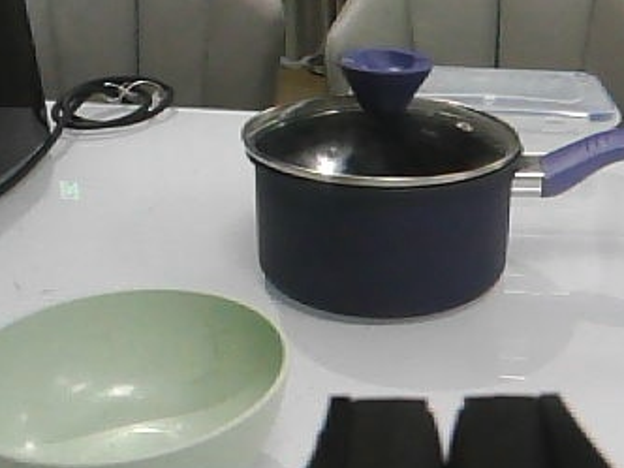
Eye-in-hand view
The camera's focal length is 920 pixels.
Which horizontal direction does the blue bowl at (386, 78) take toward the green bowl at (109, 410) in this image, right or left?
A. left B. right
A
In the robot's view, is the blue bowl at (386, 78) wider than 2.4cm?
A. No B. Yes
B
Vertically in the image, from the blue bowl at (386, 78) to the green bowl at (109, 410): up or down?
A. up B. down
B
